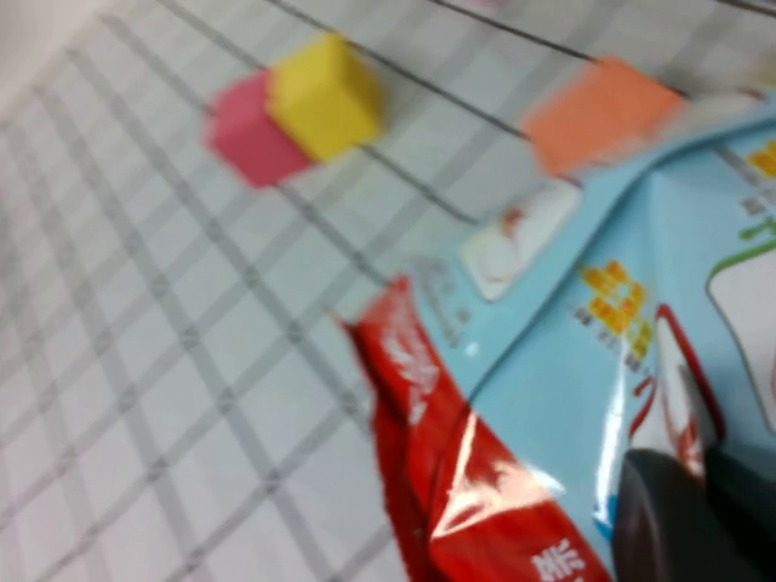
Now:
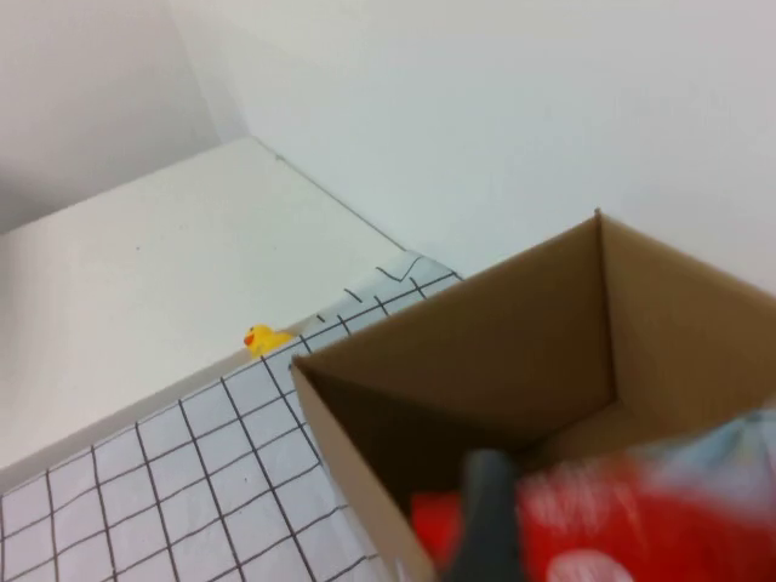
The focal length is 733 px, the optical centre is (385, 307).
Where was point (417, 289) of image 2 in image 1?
out of view
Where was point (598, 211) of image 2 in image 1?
out of view
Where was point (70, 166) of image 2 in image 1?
out of view
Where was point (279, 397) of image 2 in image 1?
out of view
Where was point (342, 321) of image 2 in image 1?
out of view
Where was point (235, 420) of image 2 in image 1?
out of view
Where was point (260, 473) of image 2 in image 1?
out of view
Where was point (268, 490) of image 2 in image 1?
out of view
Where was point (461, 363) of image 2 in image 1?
out of view
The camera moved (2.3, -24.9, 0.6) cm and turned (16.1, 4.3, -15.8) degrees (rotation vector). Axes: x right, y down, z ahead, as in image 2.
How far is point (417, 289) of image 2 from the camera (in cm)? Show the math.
In image 1: out of view, so can't triangulate
Depth by eye: about 71.0 cm
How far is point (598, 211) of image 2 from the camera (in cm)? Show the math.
In image 1: out of view, so can't triangulate
Depth by eye: about 45.7 cm
